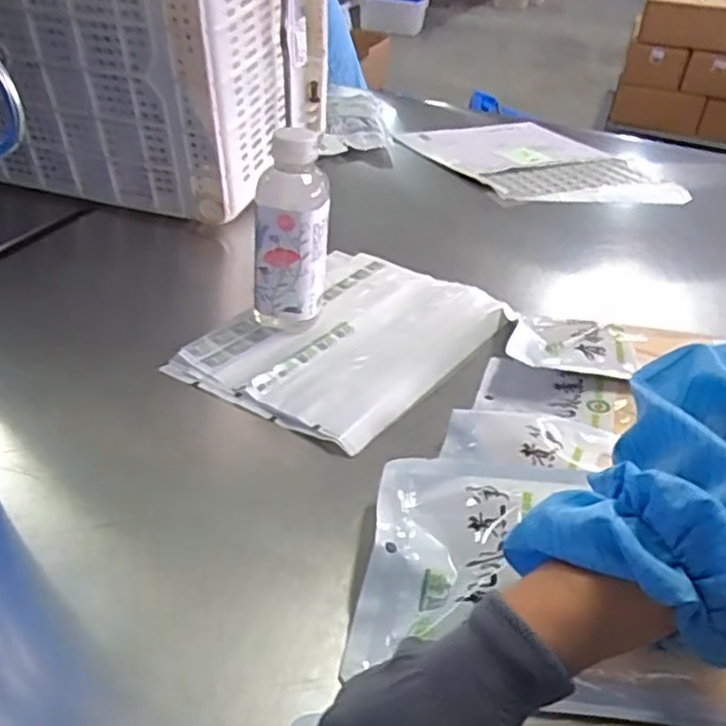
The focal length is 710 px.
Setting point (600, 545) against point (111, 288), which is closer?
point (600, 545)

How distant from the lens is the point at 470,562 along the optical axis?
0.437 metres

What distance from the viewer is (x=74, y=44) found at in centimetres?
73.0

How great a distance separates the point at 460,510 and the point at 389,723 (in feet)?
0.640

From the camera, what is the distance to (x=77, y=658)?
712 mm

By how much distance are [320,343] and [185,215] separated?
0.313m

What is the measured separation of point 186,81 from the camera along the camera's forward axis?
729mm

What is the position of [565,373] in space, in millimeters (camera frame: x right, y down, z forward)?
(170, 9, 606)

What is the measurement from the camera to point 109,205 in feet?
2.870

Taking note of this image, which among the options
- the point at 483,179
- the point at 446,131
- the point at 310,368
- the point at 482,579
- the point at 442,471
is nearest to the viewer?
the point at 482,579

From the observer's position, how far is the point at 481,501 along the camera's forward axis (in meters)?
0.461

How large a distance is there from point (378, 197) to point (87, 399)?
0.500m

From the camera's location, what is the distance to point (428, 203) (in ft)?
3.509

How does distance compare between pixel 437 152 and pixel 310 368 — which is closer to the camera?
pixel 310 368

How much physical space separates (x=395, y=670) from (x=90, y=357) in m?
0.685

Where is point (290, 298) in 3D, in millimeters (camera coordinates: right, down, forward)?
(-68, -60, 664)

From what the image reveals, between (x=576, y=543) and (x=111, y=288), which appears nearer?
(x=576, y=543)

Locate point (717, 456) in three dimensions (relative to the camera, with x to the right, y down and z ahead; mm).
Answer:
(147, 39, 303)

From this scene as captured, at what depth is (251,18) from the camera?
0.750 meters

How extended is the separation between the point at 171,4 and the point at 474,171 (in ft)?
1.855

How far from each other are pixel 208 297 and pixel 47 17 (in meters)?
0.354

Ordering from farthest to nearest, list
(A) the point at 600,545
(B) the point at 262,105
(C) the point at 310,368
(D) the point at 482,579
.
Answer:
(B) the point at 262,105
(C) the point at 310,368
(D) the point at 482,579
(A) the point at 600,545

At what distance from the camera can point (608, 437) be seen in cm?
54.4
